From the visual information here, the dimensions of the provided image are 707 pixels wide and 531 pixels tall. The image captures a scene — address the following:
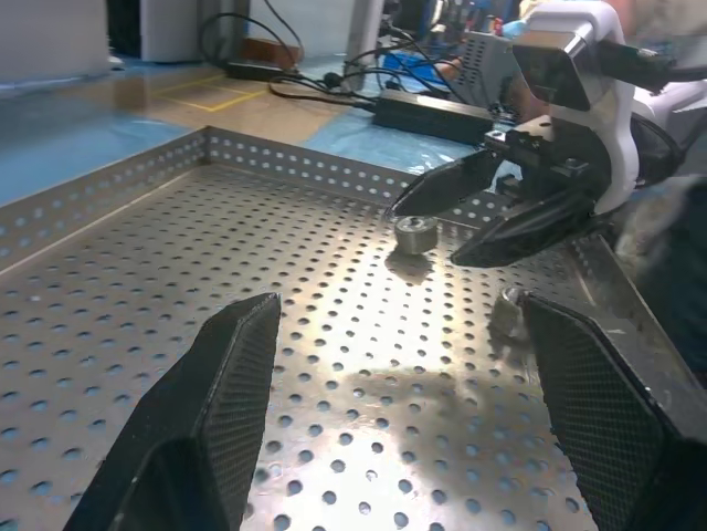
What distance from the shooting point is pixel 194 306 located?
0.860ft

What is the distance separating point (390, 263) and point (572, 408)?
26.7 centimetres

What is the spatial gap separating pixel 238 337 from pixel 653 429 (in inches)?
2.64

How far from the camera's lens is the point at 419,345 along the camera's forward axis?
267 mm

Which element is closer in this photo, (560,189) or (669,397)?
(669,397)

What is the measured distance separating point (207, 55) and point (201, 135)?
0.581 metres

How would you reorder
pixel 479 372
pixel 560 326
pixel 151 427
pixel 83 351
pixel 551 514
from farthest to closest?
1. pixel 479 372
2. pixel 83 351
3. pixel 551 514
4. pixel 560 326
5. pixel 151 427

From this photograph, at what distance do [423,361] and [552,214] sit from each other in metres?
0.108

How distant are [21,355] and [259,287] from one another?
0.133m

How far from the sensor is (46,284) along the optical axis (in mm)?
253

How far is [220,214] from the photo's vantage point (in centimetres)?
37.0

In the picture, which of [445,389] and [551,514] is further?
[445,389]

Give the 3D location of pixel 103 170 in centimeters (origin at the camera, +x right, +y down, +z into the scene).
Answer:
(-18.7, -7.1, 31.7)

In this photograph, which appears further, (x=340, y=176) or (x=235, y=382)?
(x=340, y=176)

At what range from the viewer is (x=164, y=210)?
35.7 centimetres

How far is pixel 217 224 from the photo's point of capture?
0.355 meters

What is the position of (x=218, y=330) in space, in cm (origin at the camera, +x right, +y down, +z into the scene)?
(-2.6, 1.2, 8.1)

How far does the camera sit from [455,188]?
0.269 metres

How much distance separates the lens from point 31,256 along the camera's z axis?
27.0 cm

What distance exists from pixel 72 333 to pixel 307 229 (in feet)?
0.644

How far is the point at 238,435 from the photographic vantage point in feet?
0.240

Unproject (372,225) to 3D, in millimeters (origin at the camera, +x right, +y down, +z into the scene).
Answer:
(16, -39, 405)

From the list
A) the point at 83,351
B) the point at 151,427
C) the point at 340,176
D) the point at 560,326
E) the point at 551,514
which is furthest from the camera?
the point at 340,176
